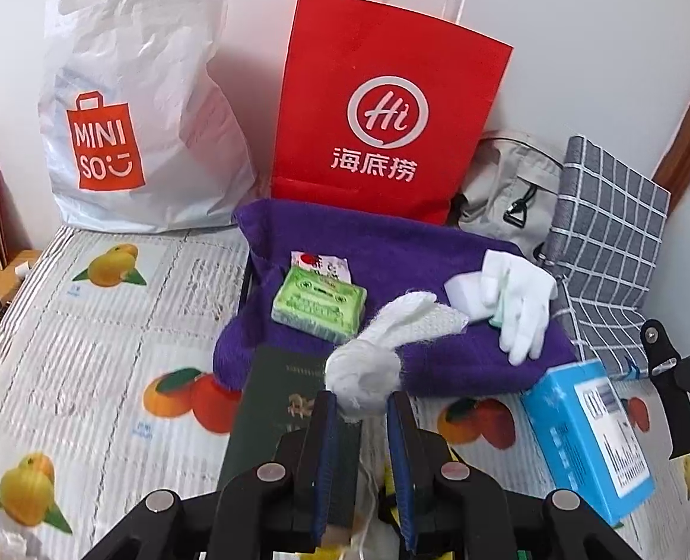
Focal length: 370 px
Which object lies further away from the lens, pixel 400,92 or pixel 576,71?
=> pixel 576,71
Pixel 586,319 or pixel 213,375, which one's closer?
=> pixel 213,375
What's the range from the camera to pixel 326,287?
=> 12.6 in
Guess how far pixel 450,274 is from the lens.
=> 16.9 in
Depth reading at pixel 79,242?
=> 13.6 in
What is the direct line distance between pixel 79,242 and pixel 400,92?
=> 15.6 in
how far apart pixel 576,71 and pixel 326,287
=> 20.1 in
